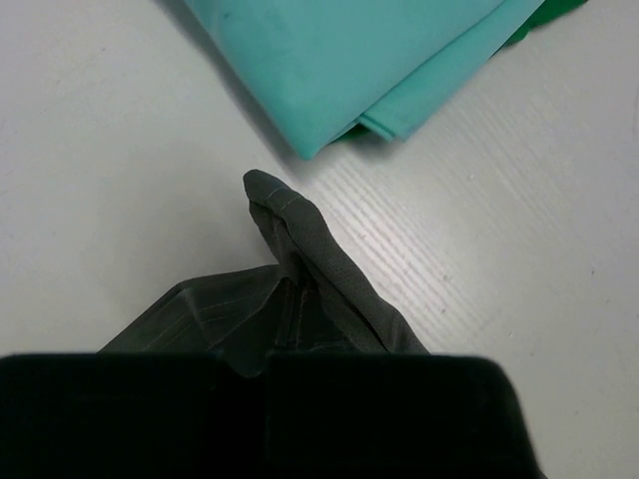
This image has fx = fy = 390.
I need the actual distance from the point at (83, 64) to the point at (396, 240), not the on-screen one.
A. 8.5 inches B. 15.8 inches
A
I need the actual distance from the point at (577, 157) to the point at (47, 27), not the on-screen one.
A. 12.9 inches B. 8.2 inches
A
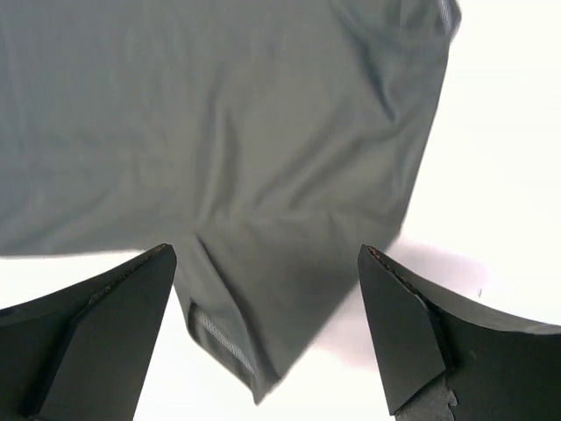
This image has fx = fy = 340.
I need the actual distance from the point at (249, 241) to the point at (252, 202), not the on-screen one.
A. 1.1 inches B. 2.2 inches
A
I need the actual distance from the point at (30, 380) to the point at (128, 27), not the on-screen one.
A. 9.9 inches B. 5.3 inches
A
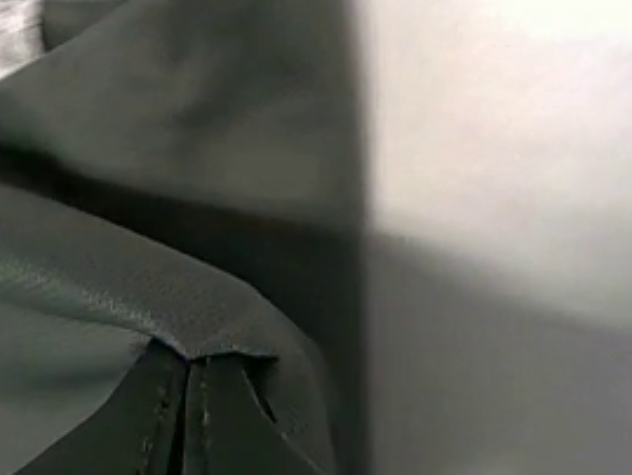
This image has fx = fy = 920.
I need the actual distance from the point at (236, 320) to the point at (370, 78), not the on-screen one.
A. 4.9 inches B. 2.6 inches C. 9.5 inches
B
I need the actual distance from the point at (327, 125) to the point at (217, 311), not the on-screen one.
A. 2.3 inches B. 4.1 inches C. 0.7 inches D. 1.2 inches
A
